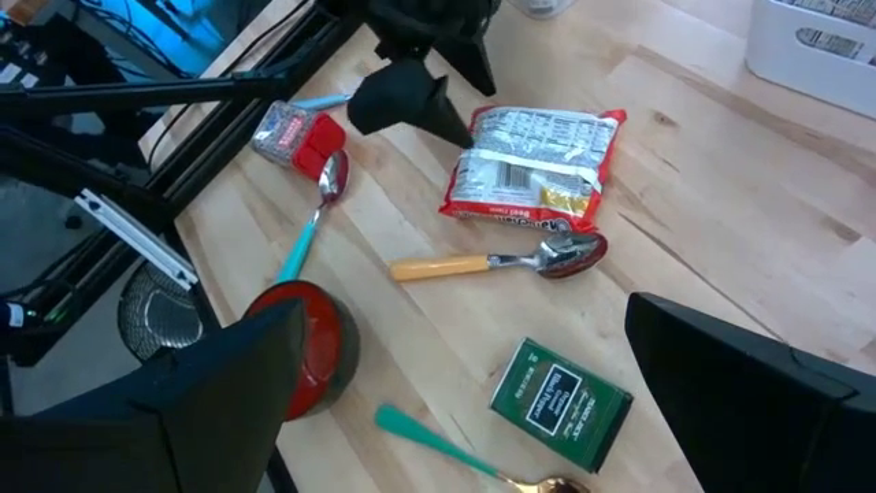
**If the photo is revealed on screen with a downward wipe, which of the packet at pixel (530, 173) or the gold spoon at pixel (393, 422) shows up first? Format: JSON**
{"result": "the packet"}

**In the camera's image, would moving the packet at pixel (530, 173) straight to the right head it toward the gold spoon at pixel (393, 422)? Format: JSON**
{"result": "no"}

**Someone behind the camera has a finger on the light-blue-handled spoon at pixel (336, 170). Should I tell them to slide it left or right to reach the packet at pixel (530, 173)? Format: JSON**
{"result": "right"}

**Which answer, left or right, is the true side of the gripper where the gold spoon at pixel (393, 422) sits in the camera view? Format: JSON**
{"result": "left"}

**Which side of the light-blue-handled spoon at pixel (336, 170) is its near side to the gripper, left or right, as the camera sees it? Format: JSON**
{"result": "right"}

